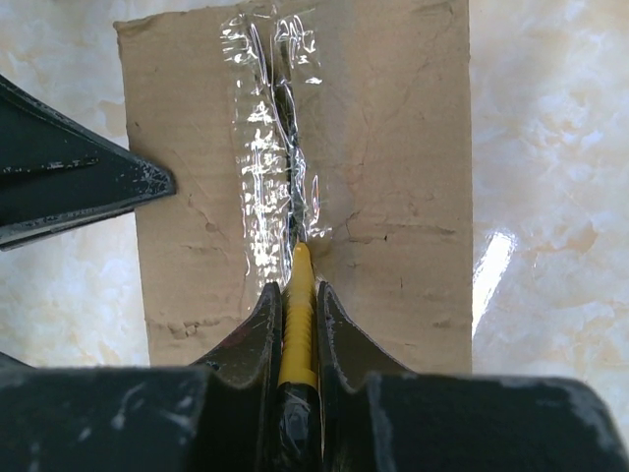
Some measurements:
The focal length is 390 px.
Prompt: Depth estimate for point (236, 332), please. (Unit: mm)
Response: about 97 mm

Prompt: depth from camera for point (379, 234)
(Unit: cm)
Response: about 17.7 cm

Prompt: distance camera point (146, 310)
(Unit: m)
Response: about 0.203 m

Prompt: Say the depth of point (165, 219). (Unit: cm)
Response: about 19.6 cm

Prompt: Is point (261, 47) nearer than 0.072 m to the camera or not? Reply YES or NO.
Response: NO

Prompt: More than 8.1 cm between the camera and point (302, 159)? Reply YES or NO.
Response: YES

